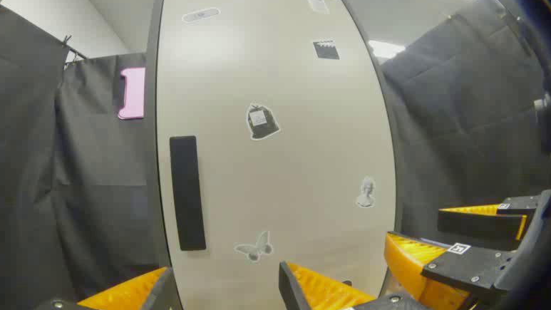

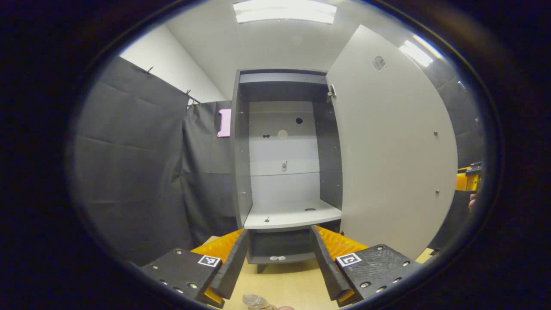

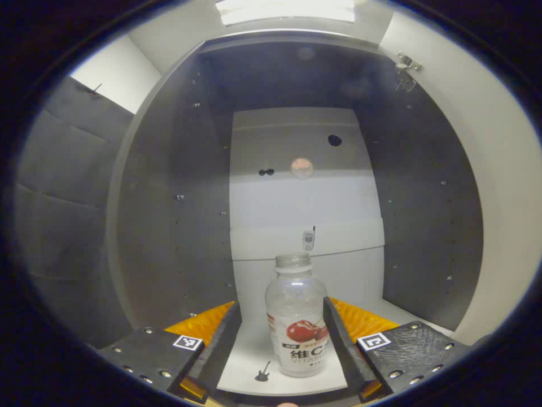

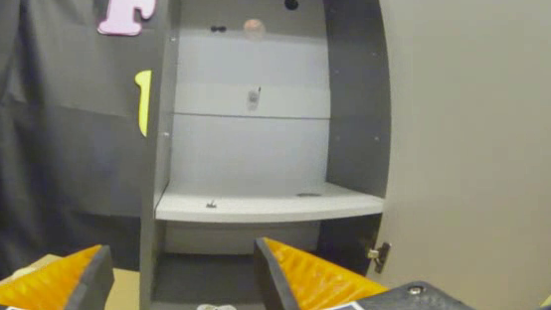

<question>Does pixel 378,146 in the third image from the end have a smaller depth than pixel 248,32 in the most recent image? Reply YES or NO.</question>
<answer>YES.</answer>
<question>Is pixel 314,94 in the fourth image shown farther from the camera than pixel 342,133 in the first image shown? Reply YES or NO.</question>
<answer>YES.</answer>
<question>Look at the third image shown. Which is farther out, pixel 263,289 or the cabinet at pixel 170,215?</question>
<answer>pixel 263,289</answer>
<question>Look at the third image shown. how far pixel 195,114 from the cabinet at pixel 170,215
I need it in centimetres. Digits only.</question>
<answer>17.1</answer>
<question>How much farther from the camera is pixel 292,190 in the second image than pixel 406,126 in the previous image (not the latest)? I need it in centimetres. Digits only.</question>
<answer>46.1</answer>
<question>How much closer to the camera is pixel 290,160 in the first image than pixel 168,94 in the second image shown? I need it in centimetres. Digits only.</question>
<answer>48.0</answer>
